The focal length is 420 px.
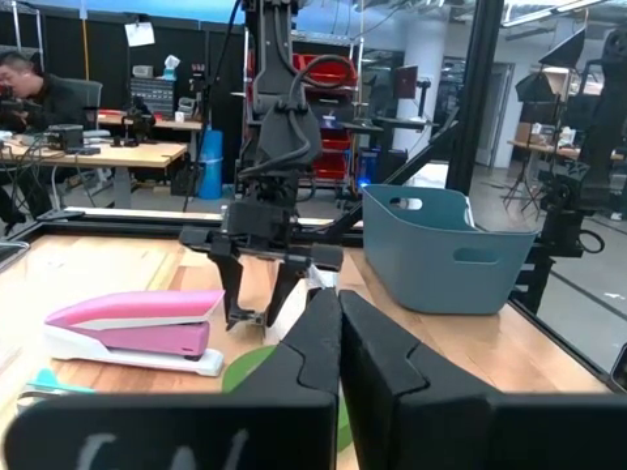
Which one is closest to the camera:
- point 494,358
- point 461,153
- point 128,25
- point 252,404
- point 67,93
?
point 252,404

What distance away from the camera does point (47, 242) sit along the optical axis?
679 millimetres

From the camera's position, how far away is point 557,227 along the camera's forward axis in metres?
0.835

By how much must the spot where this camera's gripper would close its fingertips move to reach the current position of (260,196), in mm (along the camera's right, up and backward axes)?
(-63, 60, -334)

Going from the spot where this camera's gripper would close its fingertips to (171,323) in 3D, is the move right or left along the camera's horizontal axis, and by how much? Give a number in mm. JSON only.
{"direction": "left", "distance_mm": 136}

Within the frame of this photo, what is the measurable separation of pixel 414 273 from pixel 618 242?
458.5 cm

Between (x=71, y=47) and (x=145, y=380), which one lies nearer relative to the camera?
(x=145, y=380)

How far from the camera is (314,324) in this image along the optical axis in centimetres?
8.3

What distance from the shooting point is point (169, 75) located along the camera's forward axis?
4449mm

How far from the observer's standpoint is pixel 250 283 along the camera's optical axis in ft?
1.966

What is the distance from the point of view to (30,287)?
528mm

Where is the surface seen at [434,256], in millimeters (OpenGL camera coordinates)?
(145, -26, -512)

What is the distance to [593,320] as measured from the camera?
252.7 centimetres

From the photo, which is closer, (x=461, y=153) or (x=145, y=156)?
(x=461, y=153)

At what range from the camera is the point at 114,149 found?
2206 mm

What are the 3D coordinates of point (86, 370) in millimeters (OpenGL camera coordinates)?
(-210, -125, -382)

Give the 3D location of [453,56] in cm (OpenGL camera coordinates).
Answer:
(142.9, 181.8, -435.0)

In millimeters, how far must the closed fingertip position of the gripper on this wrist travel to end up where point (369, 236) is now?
577

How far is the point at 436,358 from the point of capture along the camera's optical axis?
7.0 cm

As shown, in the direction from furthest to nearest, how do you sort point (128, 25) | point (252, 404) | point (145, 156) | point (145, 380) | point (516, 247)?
point (128, 25) → point (145, 156) → point (516, 247) → point (145, 380) → point (252, 404)

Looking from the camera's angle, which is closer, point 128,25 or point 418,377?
point 418,377

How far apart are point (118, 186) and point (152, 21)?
2912 mm

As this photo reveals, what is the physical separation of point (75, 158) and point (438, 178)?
5.701 feet

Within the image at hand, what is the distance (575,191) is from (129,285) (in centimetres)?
79.0

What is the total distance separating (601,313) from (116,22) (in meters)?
5.005

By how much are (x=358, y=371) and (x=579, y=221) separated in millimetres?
898

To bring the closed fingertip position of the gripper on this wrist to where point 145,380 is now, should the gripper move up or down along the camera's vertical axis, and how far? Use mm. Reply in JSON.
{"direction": "down", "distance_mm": 113}
